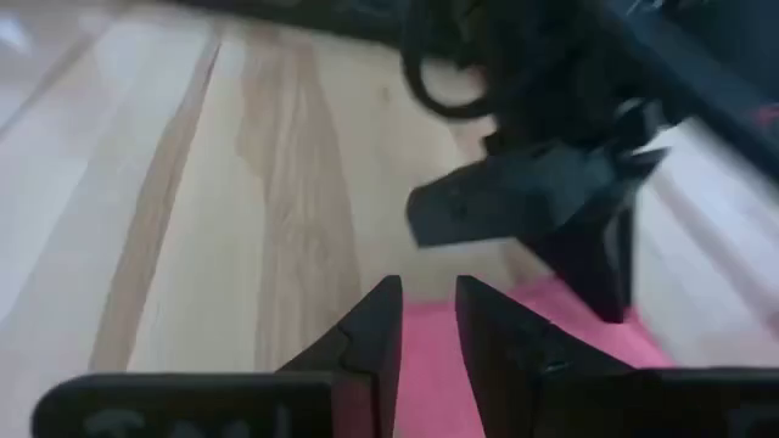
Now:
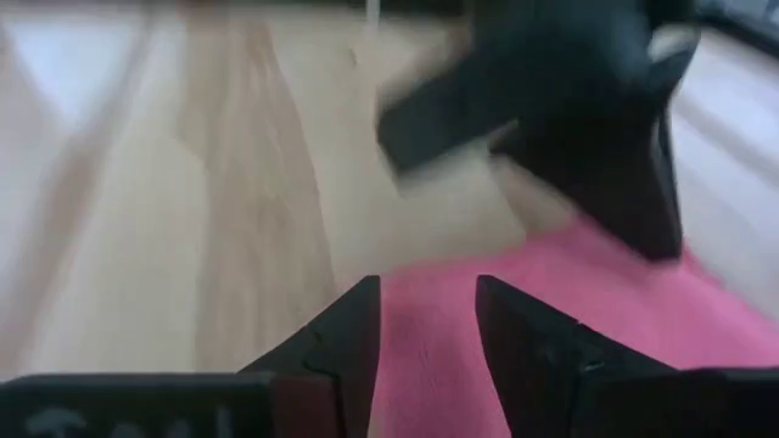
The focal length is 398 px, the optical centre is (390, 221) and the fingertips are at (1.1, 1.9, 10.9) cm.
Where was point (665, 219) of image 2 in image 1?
[613, 287]
